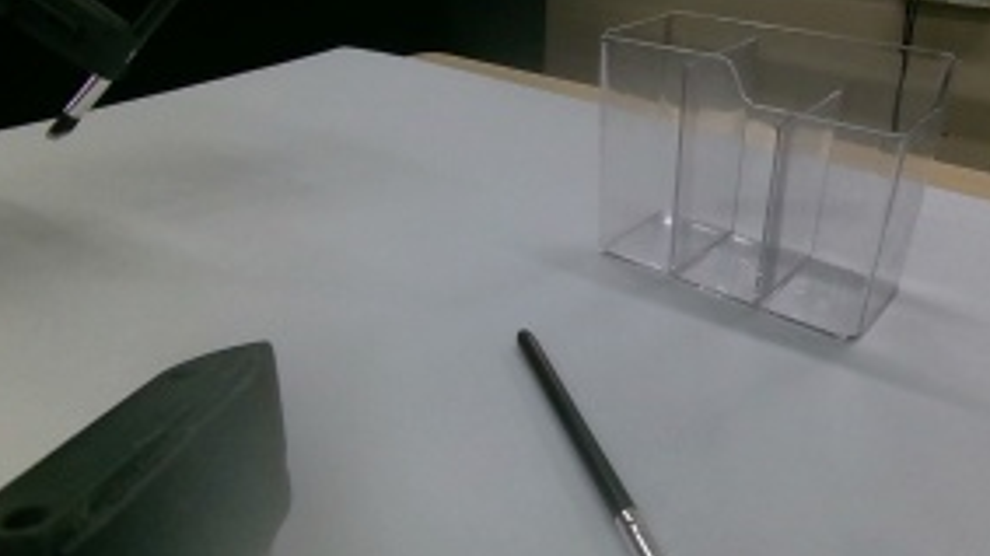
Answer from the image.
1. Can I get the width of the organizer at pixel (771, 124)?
5 in or so.
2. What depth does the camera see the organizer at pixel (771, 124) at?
The camera is 11 in from the organizer at pixel (771, 124).
